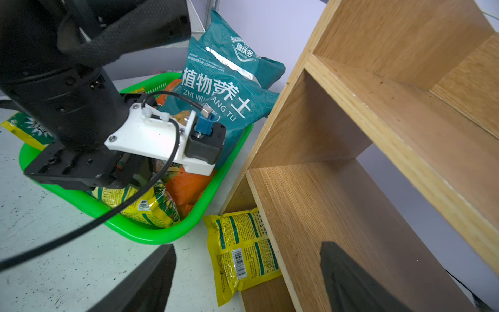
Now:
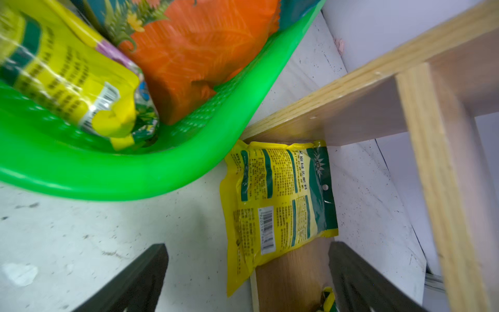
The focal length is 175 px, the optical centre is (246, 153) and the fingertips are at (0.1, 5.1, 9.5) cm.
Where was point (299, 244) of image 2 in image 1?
[270, 274]
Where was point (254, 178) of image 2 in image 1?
[226, 233]
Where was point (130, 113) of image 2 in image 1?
[163, 214]
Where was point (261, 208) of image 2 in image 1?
[233, 250]
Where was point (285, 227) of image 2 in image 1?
[252, 260]
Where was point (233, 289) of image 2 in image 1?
[222, 302]
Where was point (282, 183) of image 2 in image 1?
[244, 233]
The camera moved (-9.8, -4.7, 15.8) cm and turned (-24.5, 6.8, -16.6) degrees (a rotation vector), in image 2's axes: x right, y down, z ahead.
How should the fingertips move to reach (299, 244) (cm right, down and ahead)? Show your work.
Same point in image 1: (270, 274)
Lens distortion: small
Corrected for the turn = (270, 274) rotated by (24.5, -6.8, 16.6) degrees = (227, 184)
Disparity in x = 227 - 299 = -72 px
Pixels from centre = 227 - 246 = -19 px
Depth = (focal length * move right - pixels from centre * move ahead) / disparity = (175 * (-9.8) - (-19) * 15.8) / (-72) = (-1715 - (-300.2)) / (-72) = -1414.8 / (-72) = 19.6 cm
Right of the camera ~ 5.9 cm
Down from the camera ~ 9.6 cm
From the fingertips = (right, down, depth) - fingertips = (5.9, 9.6, 19.6) - (0.1, 5.1, 9.5) = (5.8, 4.5, 10.1) cm
Between the fingers? no
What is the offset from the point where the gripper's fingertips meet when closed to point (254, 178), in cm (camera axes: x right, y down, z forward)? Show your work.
Same point in image 1: (226, 233)
Lens distortion: small
Corrected for the turn = (226, 233) rotated by (24.5, -6.8, 16.6) degrees = (197, 144)
Disparity in x = 197 - 254 = -57 px
Pixels from centre = 197 - 246 = -49 px
Depth = (focal length * move right - pixels from centre * move ahead) / disparity = (175 * (-9.8) - (-49) * 15.8) / (-57) = (-1715 - (-774.2)) / (-57) = -940.8 / (-57) = 16.5 cm
Right of the camera ~ 0.8 cm
Down from the camera ~ 2.2 cm
From the fingertips = (right, down, depth) - fingertips = (0.8, 2.2, 16.5) - (0.1, 5.1, 9.5) = (0.7, -2.9, 7.0) cm
Between the fingers? no
